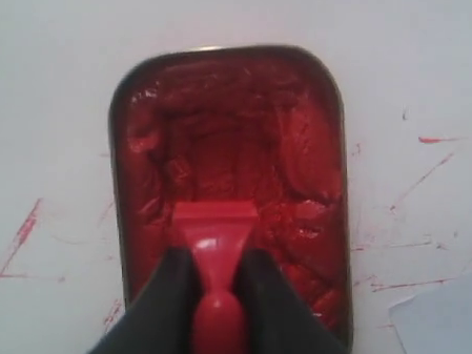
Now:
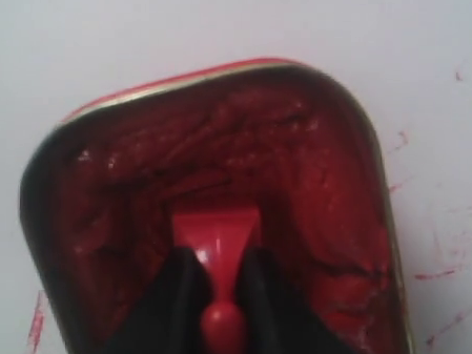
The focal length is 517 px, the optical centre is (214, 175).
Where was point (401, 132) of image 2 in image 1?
[357, 143]
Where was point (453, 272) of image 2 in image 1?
[362, 250]
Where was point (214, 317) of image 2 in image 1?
moved
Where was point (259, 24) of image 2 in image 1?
[281, 32]
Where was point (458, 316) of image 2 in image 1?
[357, 281]
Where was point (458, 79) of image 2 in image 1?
[404, 118]
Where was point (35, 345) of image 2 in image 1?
[20, 242]
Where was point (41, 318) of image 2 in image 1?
[33, 221]
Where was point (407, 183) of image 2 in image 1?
[351, 180]
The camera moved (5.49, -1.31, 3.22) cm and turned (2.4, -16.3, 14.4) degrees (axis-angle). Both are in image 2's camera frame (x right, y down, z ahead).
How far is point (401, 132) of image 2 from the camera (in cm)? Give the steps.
Same point in image 1: (357, 143)
Lens distortion: small
With the camera's turn undone = (357, 143) rotated by (-2.4, 16.3, -14.4) degrees = (519, 103)
Parallax in x = 519 − 401 = 118 px
Pixels from centre = 519 − 214 = 305 px
Depth = (focal length × move right − pixels from centre × move ahead) ÷ parallax = (517 × 5.49 − 305 × 3.22) ÷ 118 = (2838.33 − 982.1) ÷ 118 = 1856.23 ÷ 118 = 15.7 cm
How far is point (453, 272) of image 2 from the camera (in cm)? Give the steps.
Same point in image 1: (362, 250)
Lens distortion: small
With the camera's turn undone = (362, 250) rotated by (-2.4, 16.3, -14.4) degrees = (561, 219)
Parallax in x = 561 − 453 = 108 px
Pixels from centre = 561 − 214 = 347 px
Depth = (focal length × move right − pixels from centre × move ahead) ÷ parallax = (517 × 5.49 − 347 × 3.22) ÷ 108 = (2838.33 − 1117.34) ÷ 108 = 1720.99 ÷ 108 = 15.9 cm
